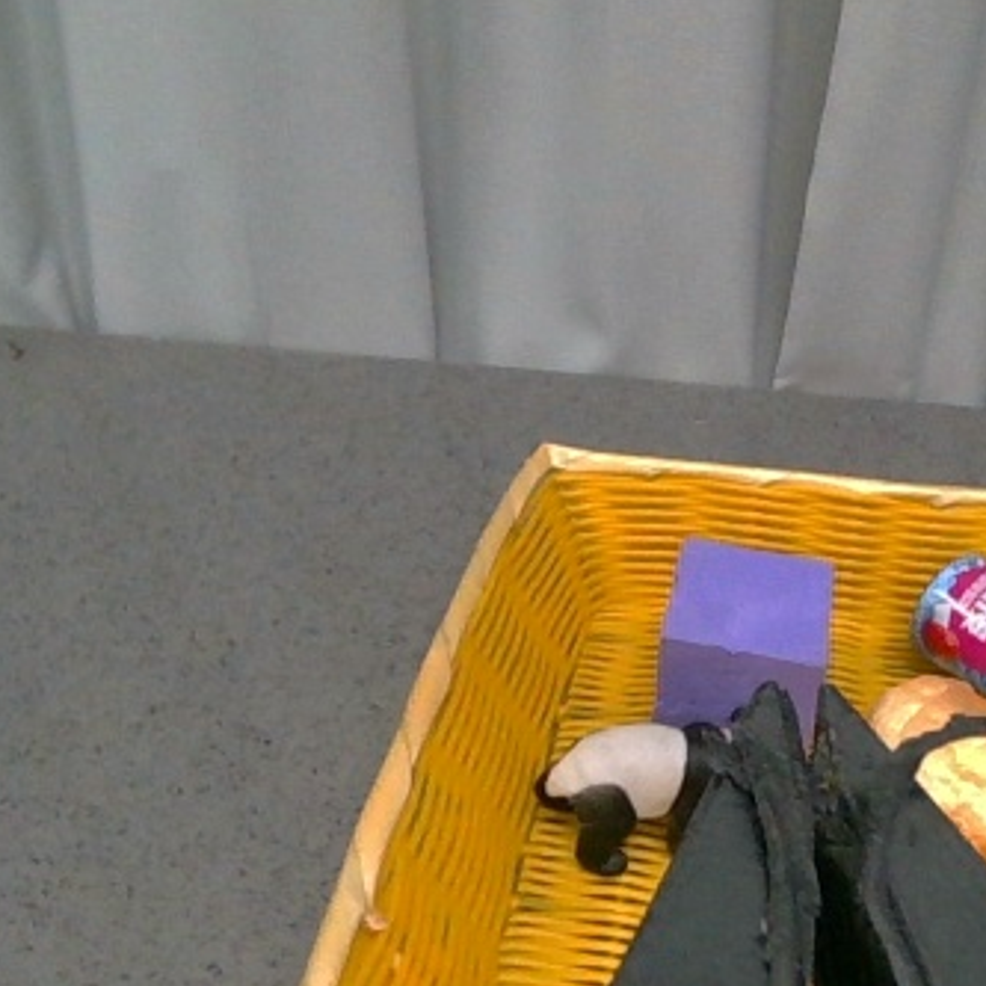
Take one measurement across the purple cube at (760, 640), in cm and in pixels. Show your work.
Real size ≈ 5.7 cm
Edges: (665, 627), (829, 651)
Apparent size = √((829 − 665)² + (651 − 627)²) = 166 px
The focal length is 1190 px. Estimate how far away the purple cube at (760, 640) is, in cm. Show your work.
Distance = focal length × real size / apparent size = 1190 × 5.7 / 166 = 40.9 cm
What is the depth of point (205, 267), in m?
0.678
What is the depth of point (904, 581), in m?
0.512
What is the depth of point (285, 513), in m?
0.570
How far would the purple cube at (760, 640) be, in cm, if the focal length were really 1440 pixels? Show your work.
Distance = focal length × real size / apparent size = 1440 × 5.7 / 166 = 49.4 cm
